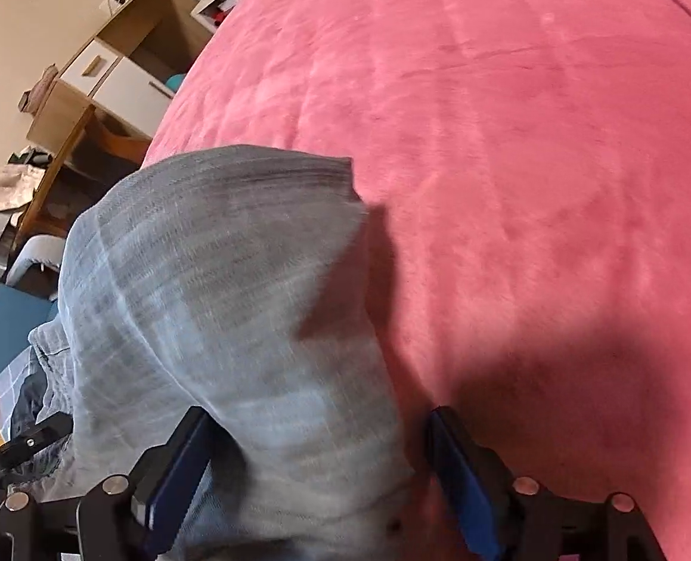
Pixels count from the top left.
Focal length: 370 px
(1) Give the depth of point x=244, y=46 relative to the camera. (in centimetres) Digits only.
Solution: 30.7
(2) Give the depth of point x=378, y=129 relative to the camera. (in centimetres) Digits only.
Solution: 13.8
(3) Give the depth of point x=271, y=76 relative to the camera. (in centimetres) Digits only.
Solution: 22.2
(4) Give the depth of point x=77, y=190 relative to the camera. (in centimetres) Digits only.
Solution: 116.8
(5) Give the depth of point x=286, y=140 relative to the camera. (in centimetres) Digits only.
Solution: 17.2
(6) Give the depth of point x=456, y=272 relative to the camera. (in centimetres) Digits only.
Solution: 10.1
